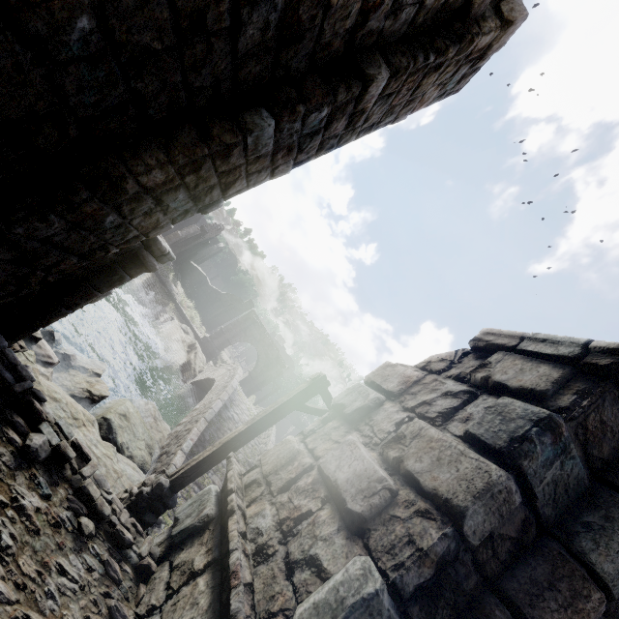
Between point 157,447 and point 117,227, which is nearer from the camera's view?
point 117,227

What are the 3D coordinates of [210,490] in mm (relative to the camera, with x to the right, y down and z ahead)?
(-1314, 2403, 4102)

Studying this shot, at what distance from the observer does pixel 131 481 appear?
768 cm

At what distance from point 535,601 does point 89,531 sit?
12.4ft

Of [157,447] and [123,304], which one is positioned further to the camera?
[123,304]

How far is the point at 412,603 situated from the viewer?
6.96 ft

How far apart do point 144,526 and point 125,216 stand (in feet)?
17.9

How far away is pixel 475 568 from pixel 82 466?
383 cm

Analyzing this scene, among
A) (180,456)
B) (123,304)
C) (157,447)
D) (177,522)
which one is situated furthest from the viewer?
(123,304)

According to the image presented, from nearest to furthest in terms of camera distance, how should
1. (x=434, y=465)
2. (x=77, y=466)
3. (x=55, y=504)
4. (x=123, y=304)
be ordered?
(x=434, y=465)
(x=55, y=504)
(x=77, y=466)
(x=123, y=304)

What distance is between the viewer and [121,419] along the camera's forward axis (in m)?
9.27

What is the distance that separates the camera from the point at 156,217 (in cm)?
352

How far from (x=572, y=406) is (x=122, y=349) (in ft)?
65.6

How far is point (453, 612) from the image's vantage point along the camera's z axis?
2.22m

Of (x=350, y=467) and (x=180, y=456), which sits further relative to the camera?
(x=180, y=456)

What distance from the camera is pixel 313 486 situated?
3.29m

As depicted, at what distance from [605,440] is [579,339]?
2.97 ft

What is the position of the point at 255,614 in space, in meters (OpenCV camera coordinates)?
(-0.40, 2.29, 2.32)

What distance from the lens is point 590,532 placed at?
2.32 metres

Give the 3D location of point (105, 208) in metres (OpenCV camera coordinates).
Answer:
(-1.88, -0.93, 2.86)

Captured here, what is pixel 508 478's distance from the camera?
7.55ft

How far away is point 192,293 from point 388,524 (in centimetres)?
3912

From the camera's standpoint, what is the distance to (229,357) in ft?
165
